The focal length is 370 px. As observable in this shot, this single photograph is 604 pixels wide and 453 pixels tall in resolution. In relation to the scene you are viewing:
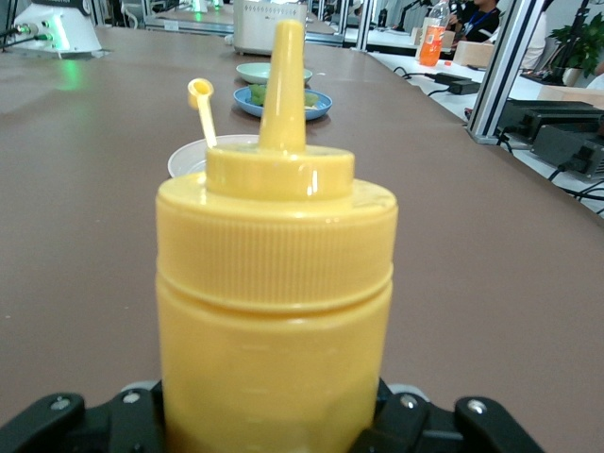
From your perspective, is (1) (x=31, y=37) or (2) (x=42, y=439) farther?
(1) (x=31, y=37)

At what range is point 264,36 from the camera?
4.069ft

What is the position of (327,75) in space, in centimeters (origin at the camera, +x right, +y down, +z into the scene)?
(6.7, -45.2, 108.1)

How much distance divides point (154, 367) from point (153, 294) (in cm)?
6.8

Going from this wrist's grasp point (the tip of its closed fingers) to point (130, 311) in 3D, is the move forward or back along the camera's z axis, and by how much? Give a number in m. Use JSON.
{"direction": "forward", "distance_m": 0.105}

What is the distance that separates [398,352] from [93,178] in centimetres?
39.2

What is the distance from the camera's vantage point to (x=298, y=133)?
9.4cm

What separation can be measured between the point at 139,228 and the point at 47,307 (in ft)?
0.365

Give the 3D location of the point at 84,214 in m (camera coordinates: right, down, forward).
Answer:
(-0.224, -0.014, 0.369)

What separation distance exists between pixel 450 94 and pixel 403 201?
29.81 inches

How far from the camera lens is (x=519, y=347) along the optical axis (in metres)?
0.270

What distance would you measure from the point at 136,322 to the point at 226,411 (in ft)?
0.654

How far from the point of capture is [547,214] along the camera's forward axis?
46.3cm

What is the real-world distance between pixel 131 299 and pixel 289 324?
235 mm

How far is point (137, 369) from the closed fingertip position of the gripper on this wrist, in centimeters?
11.9

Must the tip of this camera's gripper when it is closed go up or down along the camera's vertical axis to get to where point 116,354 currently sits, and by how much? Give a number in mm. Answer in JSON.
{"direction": "down", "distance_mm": 23}

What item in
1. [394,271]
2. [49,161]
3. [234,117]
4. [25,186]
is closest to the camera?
[394,271]

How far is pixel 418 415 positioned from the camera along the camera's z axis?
4.08 inches

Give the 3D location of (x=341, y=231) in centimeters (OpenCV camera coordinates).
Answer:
(0.8, 0.1, 8.5)

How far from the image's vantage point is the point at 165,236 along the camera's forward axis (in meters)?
0.090

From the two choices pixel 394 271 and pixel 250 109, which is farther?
pixel 250 109

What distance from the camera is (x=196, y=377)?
0.300 feet

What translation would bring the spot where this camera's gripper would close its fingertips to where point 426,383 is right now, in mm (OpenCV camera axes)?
(91, 42, 74)

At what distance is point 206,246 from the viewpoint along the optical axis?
8.4 centimetres

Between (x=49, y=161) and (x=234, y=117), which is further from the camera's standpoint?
(x=234, y=117)

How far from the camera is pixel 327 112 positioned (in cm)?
75.5

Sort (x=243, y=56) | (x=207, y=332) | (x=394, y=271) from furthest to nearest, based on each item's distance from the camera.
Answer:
(x=243, y=56), (x=394, y=271), (x=207, y=332)
